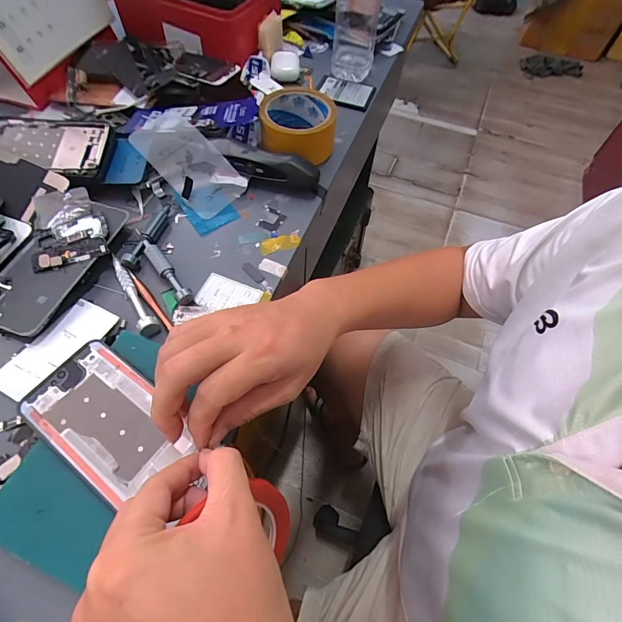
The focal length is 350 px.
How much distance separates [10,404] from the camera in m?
0.296

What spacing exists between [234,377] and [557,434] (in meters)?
0.200

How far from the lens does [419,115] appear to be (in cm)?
173.1

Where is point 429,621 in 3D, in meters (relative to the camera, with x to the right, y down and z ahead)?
(0.099, 0.261, 0.298)

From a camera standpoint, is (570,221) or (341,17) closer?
(570,221)

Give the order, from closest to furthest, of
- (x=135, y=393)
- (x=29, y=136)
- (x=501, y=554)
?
(x=501, y=554), (x=135, y=393), (x=29, y=136)

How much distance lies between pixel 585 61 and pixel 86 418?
8.800 feet

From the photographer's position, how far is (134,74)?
502 millimetres

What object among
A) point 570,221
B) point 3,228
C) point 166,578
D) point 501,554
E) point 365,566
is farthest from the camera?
point 365,566

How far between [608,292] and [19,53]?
2.273ft

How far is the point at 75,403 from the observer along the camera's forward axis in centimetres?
27.9

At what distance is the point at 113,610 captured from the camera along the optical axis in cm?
15.0

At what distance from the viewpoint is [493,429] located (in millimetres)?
276

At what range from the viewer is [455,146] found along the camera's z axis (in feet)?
5.351

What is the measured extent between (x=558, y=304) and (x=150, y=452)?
0.330 metres

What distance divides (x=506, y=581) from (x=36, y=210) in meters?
0.513

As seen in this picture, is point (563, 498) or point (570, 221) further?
point (570, 221)

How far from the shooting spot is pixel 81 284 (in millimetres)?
350

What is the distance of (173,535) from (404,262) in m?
0.331

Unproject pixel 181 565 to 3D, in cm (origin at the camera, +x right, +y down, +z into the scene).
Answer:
(-6.0, 11.7, 16.2)

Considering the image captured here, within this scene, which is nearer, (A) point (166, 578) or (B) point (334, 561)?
(A) point (166, 578)

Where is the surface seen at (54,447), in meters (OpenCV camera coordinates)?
(-0.191, 0.101, 0.263)

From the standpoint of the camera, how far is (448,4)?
5.315ft
